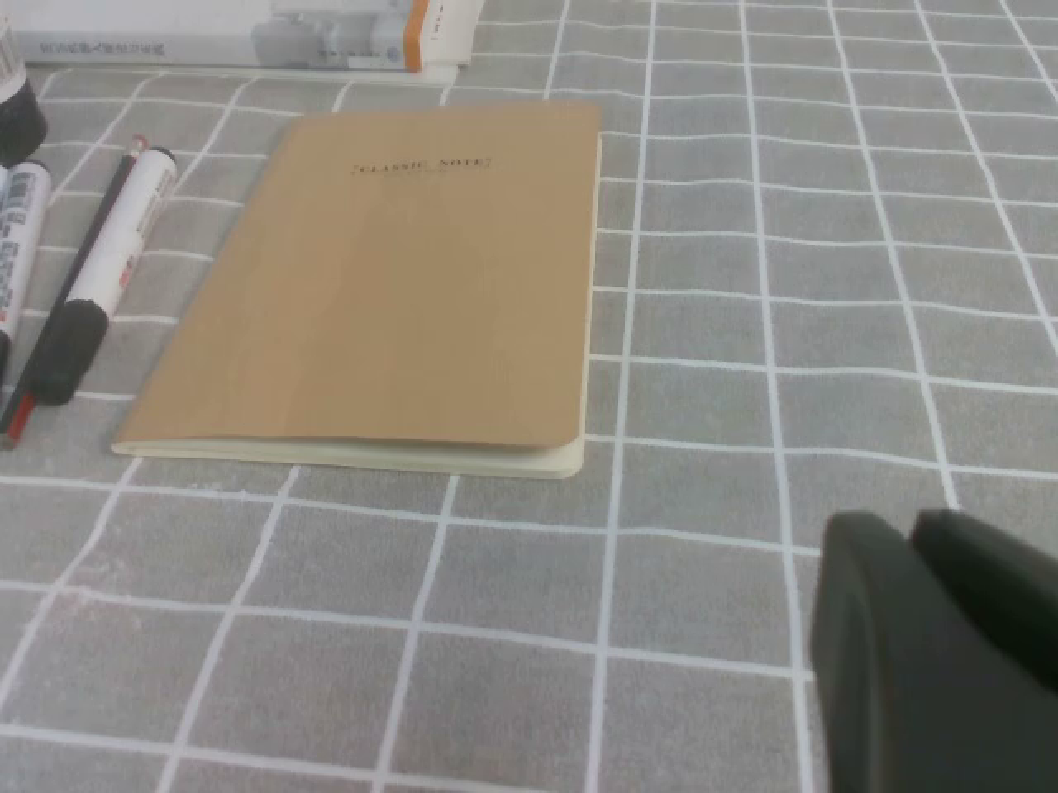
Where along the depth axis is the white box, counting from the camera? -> 476 mm.
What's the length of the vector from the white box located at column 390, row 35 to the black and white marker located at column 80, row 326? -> 224 mm.
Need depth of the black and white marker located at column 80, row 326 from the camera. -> 333 mm.
